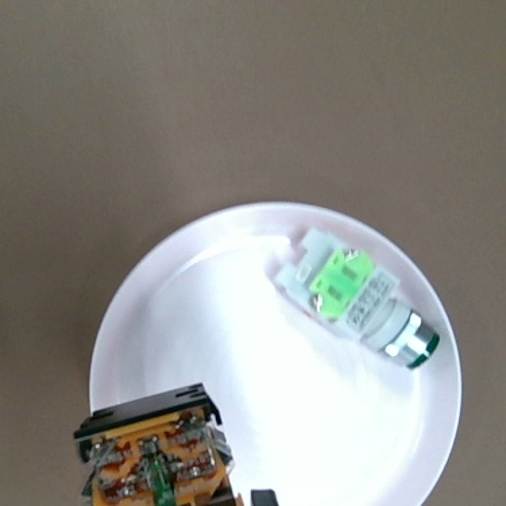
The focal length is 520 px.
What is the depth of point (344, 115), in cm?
27.4
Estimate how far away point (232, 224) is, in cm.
26.2
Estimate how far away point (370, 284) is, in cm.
24.7
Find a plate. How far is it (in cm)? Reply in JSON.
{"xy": [331, 425], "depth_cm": 27.5}
